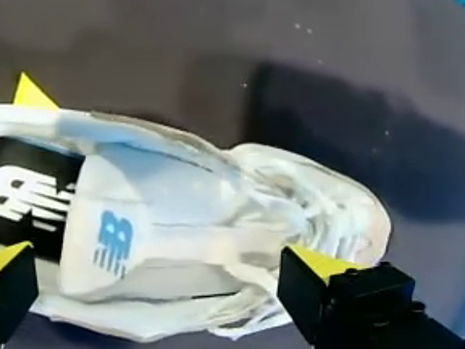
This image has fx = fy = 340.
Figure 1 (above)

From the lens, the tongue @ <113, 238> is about 11.6 cm away.
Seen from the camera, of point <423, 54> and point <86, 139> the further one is point <423, 54>.
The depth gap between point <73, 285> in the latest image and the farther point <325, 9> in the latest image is 14.1 cm.
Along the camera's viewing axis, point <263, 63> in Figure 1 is 23.6 cm out.
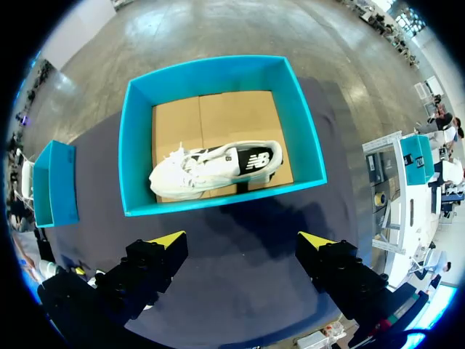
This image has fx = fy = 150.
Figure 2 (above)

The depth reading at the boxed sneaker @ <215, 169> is 26.4 cm.
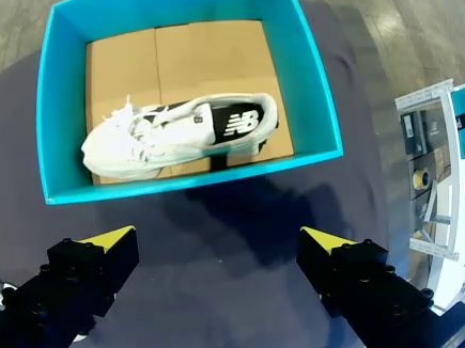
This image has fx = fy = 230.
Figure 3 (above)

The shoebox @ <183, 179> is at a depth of 22.9 cm.
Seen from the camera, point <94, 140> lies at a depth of 27.5 cm.
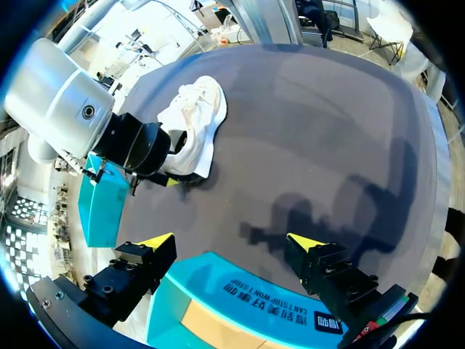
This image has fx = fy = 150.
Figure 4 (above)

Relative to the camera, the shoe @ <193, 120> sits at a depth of 28.8 cm.
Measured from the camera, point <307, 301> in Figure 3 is 40.7 cm away.
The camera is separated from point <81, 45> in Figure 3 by 29.6 cm.
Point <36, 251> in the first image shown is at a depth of 15.4 cm.
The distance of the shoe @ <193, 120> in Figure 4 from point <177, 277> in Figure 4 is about 27.8 cm.
